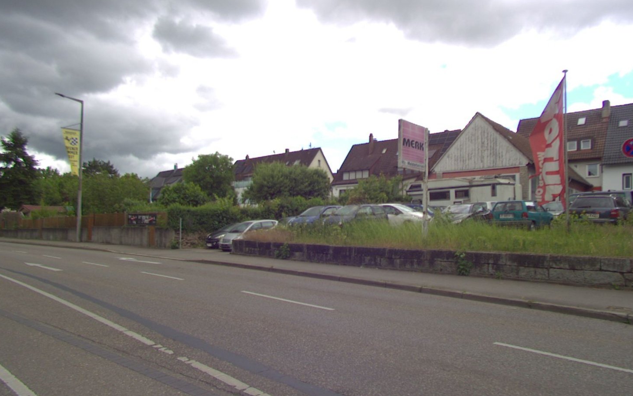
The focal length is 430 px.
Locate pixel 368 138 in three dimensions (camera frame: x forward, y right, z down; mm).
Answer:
(59377, 7093, -7867)

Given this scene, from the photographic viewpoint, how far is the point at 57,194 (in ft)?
204

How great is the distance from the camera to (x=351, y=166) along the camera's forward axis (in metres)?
58.5

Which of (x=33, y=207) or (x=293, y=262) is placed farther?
(x=33, y=207)

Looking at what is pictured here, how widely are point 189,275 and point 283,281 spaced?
3.42m

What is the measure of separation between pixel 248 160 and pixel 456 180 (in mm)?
55874

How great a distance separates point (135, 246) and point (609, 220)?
85.0ft

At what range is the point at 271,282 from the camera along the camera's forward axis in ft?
36.9

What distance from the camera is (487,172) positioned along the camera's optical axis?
2938 cm

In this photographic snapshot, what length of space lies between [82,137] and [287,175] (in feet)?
54.7

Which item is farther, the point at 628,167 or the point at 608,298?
the point at 628,167

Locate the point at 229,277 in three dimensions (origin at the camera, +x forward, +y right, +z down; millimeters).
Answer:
(12447, -2487, 2226)

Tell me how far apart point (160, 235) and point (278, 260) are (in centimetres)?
1235

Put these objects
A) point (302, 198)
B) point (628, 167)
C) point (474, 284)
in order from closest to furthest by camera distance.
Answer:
point (474, 284)
point (302, 198)
point (628, 167)

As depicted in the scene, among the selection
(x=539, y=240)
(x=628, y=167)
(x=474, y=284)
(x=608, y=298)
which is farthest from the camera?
(x=628, y=167)

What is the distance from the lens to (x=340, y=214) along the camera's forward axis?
57.6 ft

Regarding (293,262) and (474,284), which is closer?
(474,284)

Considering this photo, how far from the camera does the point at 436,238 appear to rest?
42.6 feet

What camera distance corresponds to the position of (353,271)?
12.7 metres

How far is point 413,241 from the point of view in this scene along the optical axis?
1346 centimetres

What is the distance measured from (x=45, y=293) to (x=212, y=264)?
7718mm

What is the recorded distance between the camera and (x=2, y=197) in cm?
5529

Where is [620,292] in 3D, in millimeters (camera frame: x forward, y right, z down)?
(8686, 6222, 1867)
